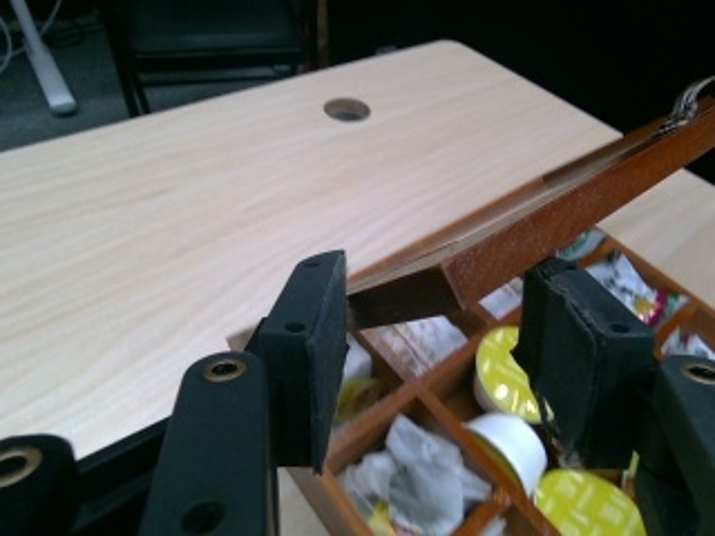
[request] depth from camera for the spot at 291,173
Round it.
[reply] It's 44 cm away.
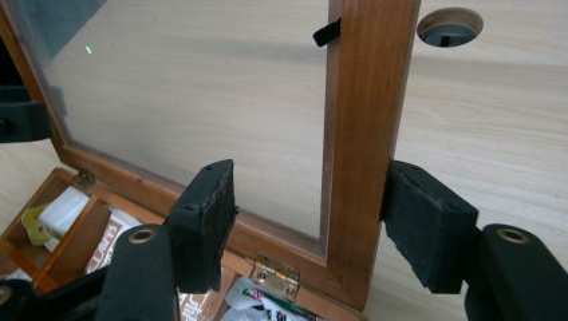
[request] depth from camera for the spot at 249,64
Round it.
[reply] It's 30 cm away.
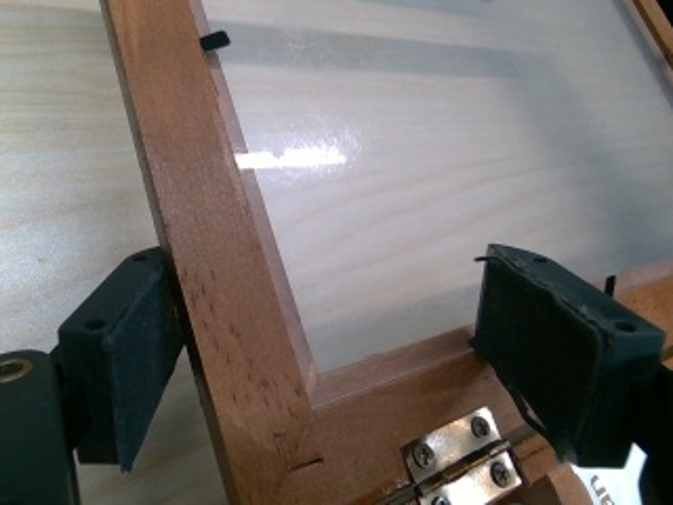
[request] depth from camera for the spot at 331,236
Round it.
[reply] It's 16 cm away.
